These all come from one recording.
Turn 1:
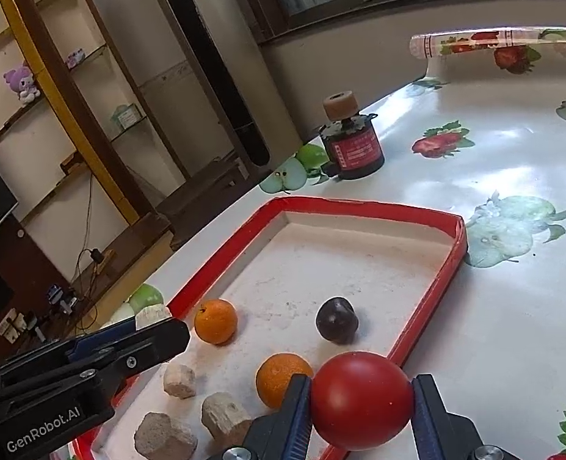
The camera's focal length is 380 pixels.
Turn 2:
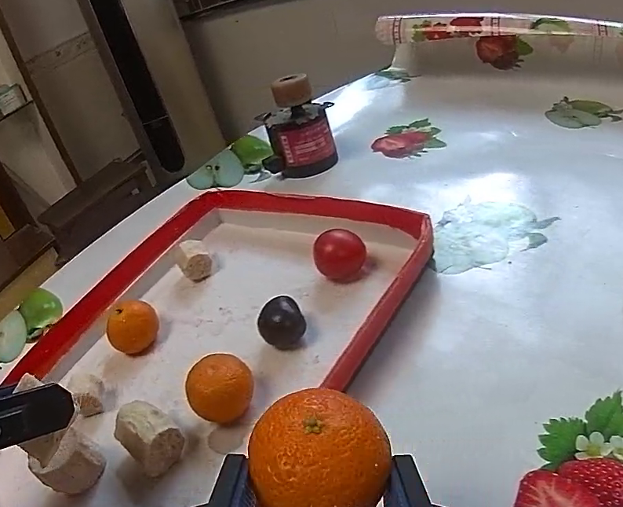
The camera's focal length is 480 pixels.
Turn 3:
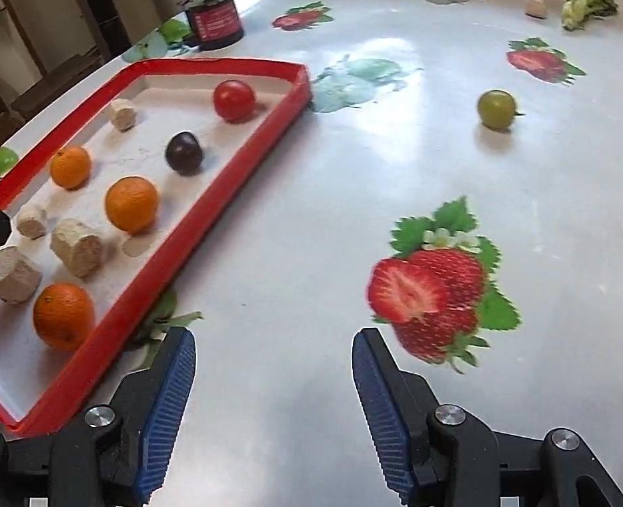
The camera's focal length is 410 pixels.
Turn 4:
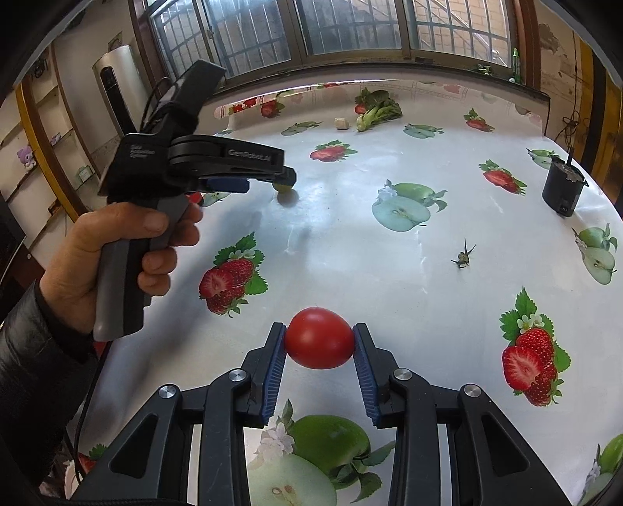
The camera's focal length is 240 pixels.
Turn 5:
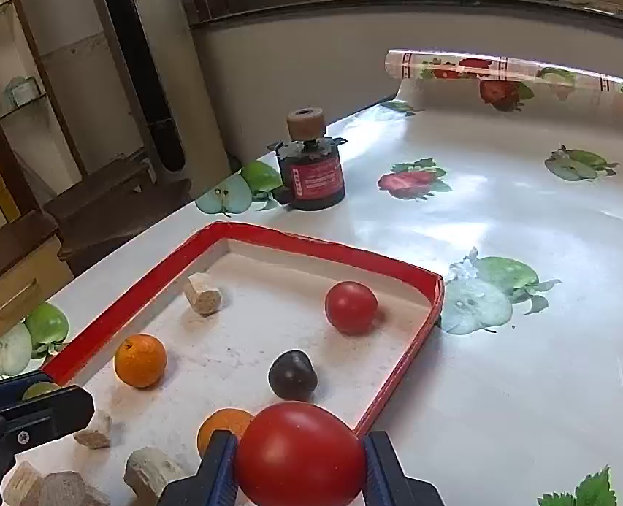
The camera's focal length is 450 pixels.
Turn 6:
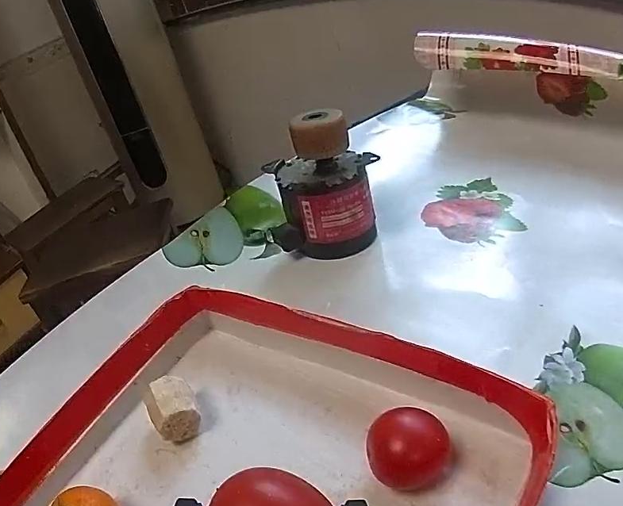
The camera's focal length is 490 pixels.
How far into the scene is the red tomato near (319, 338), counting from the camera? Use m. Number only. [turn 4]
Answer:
0.105
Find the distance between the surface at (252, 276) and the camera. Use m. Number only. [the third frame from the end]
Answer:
0.208
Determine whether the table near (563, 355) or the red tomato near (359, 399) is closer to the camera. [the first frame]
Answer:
red tomato
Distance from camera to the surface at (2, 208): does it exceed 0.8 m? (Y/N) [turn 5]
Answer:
Y
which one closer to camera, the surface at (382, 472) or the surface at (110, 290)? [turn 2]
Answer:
surface at (382, 472)
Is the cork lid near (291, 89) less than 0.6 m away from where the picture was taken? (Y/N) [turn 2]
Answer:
Y
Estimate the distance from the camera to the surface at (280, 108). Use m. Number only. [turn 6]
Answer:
1.807
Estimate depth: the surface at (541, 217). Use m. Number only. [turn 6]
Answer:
0.314
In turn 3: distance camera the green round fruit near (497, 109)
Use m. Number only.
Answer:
0.232
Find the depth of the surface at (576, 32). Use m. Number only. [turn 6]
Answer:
0.985
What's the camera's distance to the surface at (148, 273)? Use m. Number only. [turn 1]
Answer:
1.755
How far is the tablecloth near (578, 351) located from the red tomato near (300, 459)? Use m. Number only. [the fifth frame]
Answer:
0.215
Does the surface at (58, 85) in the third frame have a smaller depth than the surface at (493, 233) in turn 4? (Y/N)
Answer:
N
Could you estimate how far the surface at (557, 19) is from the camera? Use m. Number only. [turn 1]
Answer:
0.829
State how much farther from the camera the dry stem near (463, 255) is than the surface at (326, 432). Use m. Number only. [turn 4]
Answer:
0.061
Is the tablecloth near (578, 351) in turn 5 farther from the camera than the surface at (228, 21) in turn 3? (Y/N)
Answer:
N
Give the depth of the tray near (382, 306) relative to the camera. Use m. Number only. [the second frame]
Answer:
0.234
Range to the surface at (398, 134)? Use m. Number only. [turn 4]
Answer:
0.363
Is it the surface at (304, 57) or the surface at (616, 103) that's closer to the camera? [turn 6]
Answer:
surface at (616, 103)
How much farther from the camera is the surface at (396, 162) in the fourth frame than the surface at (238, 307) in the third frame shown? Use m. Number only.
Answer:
0.096
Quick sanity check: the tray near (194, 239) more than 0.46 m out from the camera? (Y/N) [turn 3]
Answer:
N
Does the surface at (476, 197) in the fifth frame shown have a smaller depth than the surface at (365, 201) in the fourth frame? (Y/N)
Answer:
N
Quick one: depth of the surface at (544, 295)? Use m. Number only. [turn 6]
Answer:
0.252
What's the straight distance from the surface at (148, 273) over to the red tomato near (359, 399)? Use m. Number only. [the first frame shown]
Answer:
1.804
